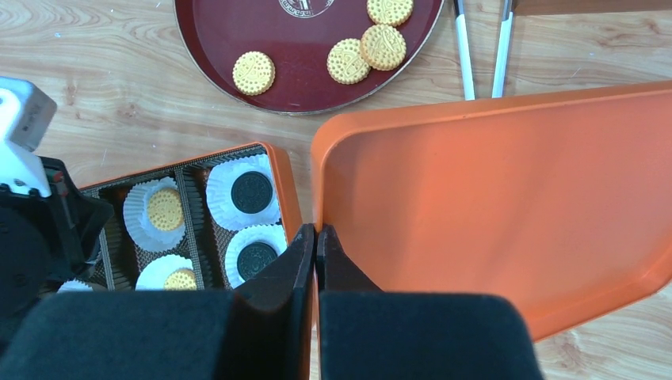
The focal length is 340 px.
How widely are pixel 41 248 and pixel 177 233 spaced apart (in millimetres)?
219

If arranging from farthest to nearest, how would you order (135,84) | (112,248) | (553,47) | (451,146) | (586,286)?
1. (135,84)
2. (112,248)
3. (553,47)
4. (586,286)
5. (451,146)

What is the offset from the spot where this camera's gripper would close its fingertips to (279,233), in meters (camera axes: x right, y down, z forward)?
(-0.052, 0.031, 0.222)

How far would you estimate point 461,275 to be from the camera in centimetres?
20.1

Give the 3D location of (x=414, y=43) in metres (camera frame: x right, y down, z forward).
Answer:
(0.086, -0.153, 0.360)

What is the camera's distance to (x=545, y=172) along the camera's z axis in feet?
0.591

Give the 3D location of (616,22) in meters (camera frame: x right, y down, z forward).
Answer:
(0.281, -0.164, 0.335)

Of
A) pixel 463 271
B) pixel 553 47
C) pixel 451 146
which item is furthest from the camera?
pixel 553 47

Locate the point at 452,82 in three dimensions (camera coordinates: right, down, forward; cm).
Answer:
(12.7, -11.1, 35.8)

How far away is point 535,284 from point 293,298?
22.0cm

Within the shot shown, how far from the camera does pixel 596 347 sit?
32.9cm

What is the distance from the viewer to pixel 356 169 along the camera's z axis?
14.1cm

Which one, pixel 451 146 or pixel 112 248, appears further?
pixel 112 248

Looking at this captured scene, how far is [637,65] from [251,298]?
0.433 metres

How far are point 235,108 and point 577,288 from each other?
14.52 inches

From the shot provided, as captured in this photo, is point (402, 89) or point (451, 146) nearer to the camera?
point (451, 146)

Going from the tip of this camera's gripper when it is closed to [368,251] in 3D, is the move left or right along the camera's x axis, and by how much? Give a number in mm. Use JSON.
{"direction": "right", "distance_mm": 24}

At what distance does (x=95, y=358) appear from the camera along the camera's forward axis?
0.097 feet

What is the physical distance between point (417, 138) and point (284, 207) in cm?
21.9

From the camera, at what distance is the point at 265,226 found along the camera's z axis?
37.4cm

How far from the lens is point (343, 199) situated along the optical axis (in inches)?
5.79

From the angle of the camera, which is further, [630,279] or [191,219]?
[191,219]

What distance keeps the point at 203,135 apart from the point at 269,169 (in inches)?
3.75

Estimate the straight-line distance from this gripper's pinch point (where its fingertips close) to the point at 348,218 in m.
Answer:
0.015

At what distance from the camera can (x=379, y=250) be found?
17.0cm

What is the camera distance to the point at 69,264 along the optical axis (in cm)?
25.7

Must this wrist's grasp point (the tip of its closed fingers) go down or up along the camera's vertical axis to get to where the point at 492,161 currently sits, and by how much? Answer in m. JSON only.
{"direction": "up", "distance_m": 0.032}
